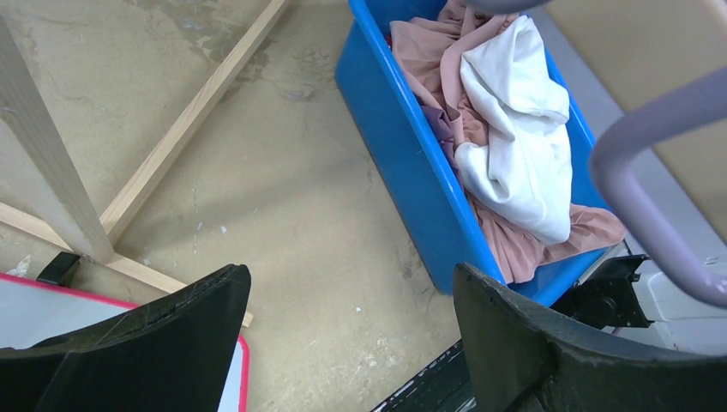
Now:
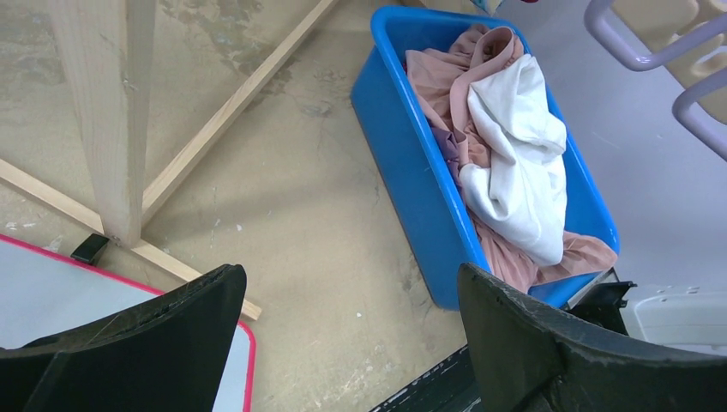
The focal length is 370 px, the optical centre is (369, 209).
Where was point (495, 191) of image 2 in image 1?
[494, 171]
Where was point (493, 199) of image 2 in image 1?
[492, 180]
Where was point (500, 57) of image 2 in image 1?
[493, 22]
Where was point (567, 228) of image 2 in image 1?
[573, 201]
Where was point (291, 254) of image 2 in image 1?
[282, 252]
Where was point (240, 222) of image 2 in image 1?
[224, 224]
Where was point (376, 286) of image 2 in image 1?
[375, 277]
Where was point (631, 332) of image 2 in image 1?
[644, 307]
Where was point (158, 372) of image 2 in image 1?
on the gripper
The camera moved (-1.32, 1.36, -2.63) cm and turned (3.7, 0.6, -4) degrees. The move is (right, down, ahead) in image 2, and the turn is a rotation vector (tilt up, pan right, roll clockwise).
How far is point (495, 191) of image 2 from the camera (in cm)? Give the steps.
In image 1: (494, 171)
Lens distortion: small
Corrected for the turn = (494, 171) rotated by (-3.7, -0.6, 4) degrees = (491, 204)
Parallax in y = 204 - 191 = 13 px
Pixels from centre = 204 - 209 = -5 px
Depth = (focal length × move down - pixels from centre × move ahead) / parallax = (370 × 1.36 - (-5) × (-2.63)) / 13 = (503.2 - 13.15) / 13 = 490.05 / 13 = 37.7 cm
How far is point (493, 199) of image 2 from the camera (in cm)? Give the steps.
In image 1: (492, 180)
Lens distortion: small
Corrected for the turn = (492, 180) rotated by (-3.7, -0.6, 4) degrees = (488, 212)
Parallax in y = 212 - 199 = 13 px
Pixels from centre = 212 - 209 = 3 px
Depth = (focal length × move down - pixels from centre × move ahead) / parallax = (370 × 1.36 - 3 × (-2.63)) / 13 = (503.2 - (-7.89)) / 13 = 511.09 / 13 = 39.3 cm
